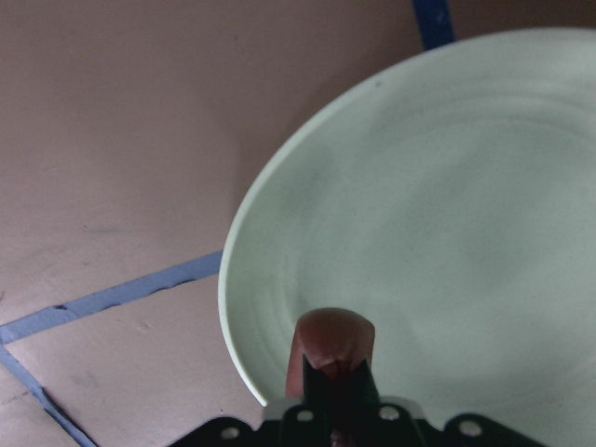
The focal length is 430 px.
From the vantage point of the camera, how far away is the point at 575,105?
0.140 metres

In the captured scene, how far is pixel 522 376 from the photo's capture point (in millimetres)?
204

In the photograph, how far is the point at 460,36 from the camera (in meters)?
0.137

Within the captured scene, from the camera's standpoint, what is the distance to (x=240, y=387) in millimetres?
222

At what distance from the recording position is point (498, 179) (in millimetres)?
157

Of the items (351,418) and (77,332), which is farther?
(77,332)

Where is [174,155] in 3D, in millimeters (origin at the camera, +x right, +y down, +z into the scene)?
(-48, -25, 162)

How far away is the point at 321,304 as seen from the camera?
18.9 cm

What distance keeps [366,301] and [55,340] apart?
0.505 feet

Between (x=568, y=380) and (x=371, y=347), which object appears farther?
(x=568, y=380)

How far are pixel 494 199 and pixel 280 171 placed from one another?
83 mm

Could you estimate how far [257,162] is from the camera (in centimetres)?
16.1

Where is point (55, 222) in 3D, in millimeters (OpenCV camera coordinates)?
(-103, 0, 179)

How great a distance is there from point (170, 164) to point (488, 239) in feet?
0.415

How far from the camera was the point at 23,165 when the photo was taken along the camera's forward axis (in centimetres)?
16.7

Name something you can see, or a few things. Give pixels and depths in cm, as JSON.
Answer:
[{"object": "dark bun", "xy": [335, 340], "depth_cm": 15.0}]

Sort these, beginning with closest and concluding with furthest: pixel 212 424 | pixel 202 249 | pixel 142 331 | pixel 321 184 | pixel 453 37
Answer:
1. pixel 212 424
2. pixel 453 37
3. pixel 321 184
4. pixel 202 249
5. pixel 142 331

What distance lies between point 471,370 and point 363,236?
3.59 inches
